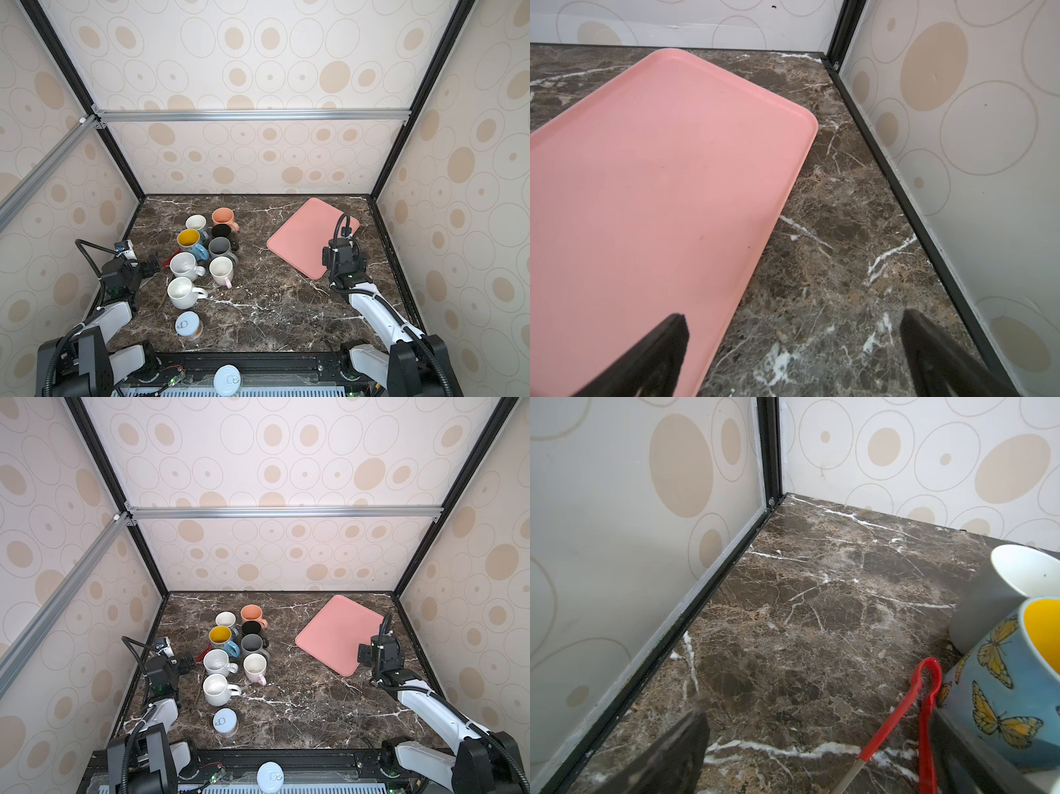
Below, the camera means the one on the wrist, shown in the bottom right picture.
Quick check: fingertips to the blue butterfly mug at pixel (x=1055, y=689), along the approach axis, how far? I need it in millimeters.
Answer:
21 mm more.
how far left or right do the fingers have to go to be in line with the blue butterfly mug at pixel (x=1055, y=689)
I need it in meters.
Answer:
Approximately 0.125 m right.
